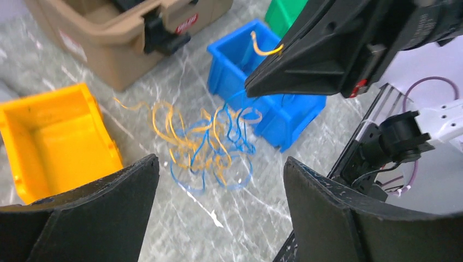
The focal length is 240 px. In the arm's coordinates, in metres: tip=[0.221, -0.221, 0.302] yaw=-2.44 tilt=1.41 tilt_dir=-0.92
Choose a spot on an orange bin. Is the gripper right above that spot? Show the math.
Orange bin: pixel (63, 152)
Spot straight below the gripper: (183, 225)
Offset right in the picture ≈ -0.212 m
Offset up in the picture ≈ 0.104 m
Picture right, in the arm's axes = (cos(yaw), sin(yaw)) = (cos(-2.44), sin(-2.44)) = (-0.764, -0.645)
Picture up, in the arm's axes = (-sin(yaw), cos(yaw)) = (0.645, -0.764)
Move = offset right × picture right + offset up × picture up = -0.212 × (-0.764, -0.645) + 0.104 × (0.645, -0.764) = (0.229, 0.057) m
Goal = tip + move = (0.221, -0.221) + (0.229, 0.057) = (0.450, -0.164) m
Length of the move = √(0.229² + 0.057²) = 0.236 m
Lined up (within 0.02 m)? 0.236 ≥ 0.02, so no
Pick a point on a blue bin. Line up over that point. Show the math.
Blue bin: pixel (307, 105)
Spot straight below the gripper: (183, 225)
Offset right in the picture ≈ 0.251 m
Offset up in the picture ≈ 0.264 m
Picture right, in the arm's axes = (cos(yaw), sin(yaw)) = (cos(-2.44), sin(-2.44)) = (-0.764, -0.645)
Picture up, in the arm's axes = (-sin(yaw), cos(yaw)) = (0.645, -0.764)
Move = offset right × picture right + offset up × picture up = 0.251 × (-0.764, -0.645) + 0.264 × (0.645, -0.764) = (-0.021, -0.364) m
Goal = tip + move = (0.221, -0.221) + (-0.021, -0.364) = (0.200, -0.585) m
Length of the move = √((-0.021)² + (-0.364)²) = 0.365 m
Lined up before moving (within 0.02 m)? 0.365 ≥ 0.02, so no
